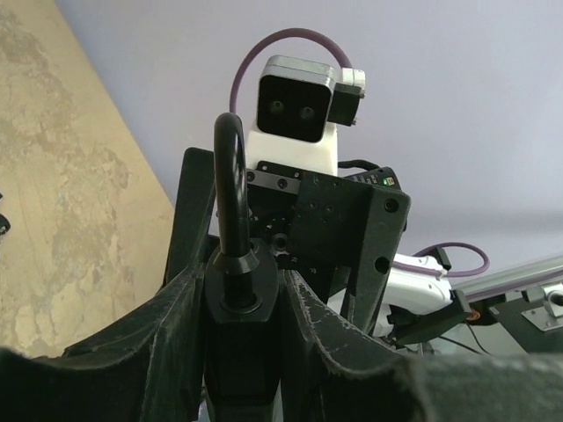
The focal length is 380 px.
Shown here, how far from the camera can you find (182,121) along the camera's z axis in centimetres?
73.1

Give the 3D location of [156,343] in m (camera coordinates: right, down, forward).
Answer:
(-0.026, 0.028, 0.078)

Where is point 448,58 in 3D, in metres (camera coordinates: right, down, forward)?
(0.276, -0.254, 0.639)

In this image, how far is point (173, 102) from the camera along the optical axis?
71.6 centimetres

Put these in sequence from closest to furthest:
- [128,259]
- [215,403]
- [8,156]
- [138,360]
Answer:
[138,360]
[215,403]
[8,156]
[128,259]

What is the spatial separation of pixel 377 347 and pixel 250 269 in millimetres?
45

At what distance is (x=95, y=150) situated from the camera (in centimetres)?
58.3

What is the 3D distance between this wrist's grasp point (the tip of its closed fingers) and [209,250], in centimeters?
5.5

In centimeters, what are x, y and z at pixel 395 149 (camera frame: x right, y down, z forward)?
(21.0, -11.3, 71.0)

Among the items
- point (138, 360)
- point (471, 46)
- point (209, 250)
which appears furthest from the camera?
point (471, 46)

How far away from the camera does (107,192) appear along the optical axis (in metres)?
0.57

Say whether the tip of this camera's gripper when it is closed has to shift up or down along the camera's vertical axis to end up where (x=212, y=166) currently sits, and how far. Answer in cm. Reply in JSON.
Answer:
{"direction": "up", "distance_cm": 5.0}

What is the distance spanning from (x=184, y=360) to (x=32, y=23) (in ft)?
2.12

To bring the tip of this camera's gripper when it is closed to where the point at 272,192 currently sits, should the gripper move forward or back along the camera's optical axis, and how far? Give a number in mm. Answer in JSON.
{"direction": "forward", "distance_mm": 75}

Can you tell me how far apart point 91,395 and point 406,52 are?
70.2cm

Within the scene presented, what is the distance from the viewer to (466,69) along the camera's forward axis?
2.108 feet

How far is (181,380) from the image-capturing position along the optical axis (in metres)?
0.10

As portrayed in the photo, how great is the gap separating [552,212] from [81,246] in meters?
0.81

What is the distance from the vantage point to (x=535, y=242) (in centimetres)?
75.6

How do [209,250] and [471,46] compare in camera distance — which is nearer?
[209,250]

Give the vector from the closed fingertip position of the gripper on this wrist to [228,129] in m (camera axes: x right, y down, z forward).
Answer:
(0.000, -0.048, -0.045)

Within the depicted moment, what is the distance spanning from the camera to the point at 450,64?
25.30 inches

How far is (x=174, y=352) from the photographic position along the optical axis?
0.09 metres

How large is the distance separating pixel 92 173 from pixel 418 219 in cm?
59.6

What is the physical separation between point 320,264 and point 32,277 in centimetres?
35.6

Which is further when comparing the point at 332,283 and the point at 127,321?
the point at 332,283
